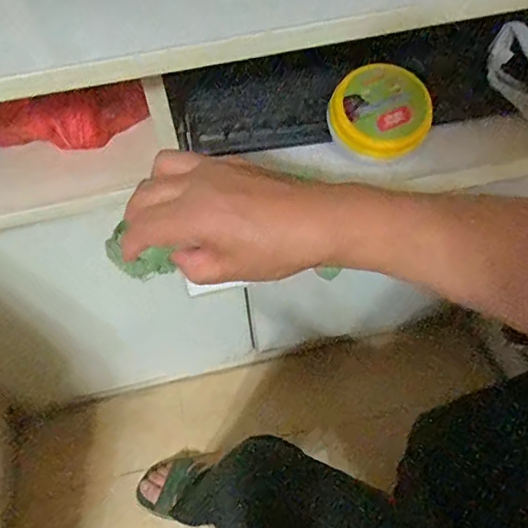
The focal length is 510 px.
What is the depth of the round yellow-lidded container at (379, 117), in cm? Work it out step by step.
Edge pixels: (326, 112), (432, 111)
Real span: about 9.9 cm
Span in the image = sqrt((432 - 326)^2 + (112 - 111)^2) = 106 px
Depth = focal length * real span / span in the image = 510 * 9.9 / 106 = 47.6 cm
